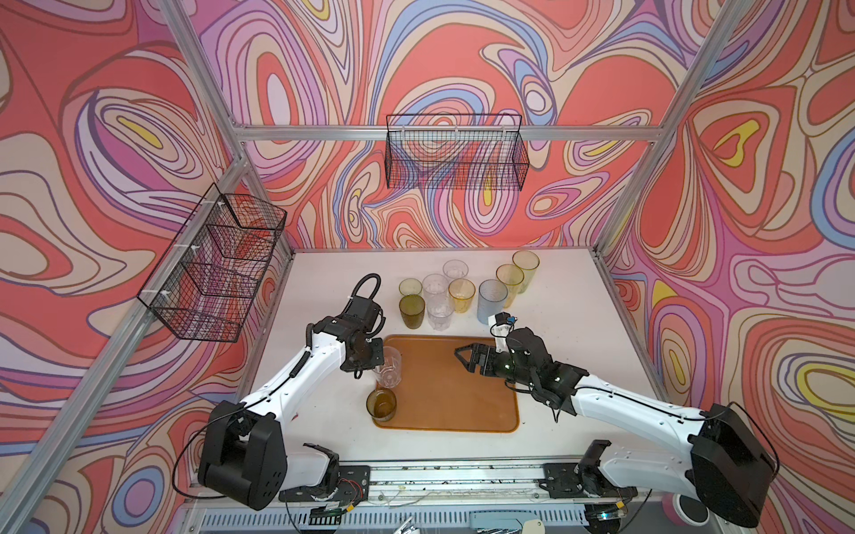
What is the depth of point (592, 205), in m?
1.136
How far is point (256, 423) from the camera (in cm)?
41.5
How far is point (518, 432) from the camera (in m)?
0.821
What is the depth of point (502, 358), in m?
0.714
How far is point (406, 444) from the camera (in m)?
0.822
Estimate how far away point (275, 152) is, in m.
0.964
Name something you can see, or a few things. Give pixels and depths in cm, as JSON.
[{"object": "clear glass back", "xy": [453, 269], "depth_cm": 112.5}, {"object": "tall yellow glass", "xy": [511, 276], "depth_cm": 104.3}, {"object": "pale green glass", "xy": [407, 286], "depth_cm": 103.8}]
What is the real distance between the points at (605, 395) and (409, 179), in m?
0.808
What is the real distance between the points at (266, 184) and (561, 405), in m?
1.033
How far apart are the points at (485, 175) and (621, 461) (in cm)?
82.4
